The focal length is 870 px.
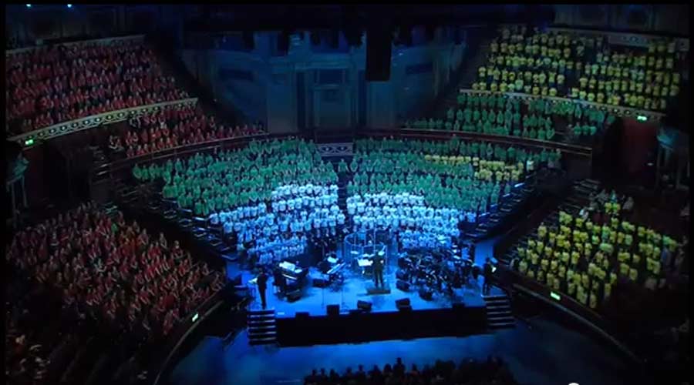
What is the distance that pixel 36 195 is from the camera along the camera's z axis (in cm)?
2275

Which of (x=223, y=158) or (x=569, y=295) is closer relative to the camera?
(x=569, y=295)

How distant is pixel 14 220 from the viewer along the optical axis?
2056 cm

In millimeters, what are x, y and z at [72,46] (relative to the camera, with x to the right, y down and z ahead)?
(-8153, -4334, 25750)

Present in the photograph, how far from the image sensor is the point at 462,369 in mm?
16875

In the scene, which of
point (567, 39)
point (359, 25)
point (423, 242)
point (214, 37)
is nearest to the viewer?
point (359, 25)

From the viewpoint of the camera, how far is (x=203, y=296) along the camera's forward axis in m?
20.0

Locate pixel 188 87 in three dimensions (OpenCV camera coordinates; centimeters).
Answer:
(-518, -344, 2841)

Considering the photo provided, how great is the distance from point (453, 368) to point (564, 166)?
1014 centimetres

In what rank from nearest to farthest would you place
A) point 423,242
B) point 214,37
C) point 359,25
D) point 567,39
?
point 359,25, point 214,37, point 423,242, point 567,39

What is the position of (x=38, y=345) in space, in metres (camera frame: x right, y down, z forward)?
(-5.78, 2.87, 16.30)

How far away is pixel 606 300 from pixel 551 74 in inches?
376

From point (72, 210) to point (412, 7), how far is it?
11.3 metres

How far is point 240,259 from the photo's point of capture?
21.9 meters

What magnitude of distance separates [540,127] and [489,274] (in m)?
7.14

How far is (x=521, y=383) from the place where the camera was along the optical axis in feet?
59.7

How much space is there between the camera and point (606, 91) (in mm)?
25734

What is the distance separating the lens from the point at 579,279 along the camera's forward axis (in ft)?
66.2

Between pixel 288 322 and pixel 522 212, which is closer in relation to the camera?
pixel 288 322

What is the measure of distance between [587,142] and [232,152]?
10.5 meters

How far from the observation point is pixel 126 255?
1972 centimetres

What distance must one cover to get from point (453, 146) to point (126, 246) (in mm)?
10610

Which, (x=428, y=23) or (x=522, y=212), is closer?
(x=428, y=23)
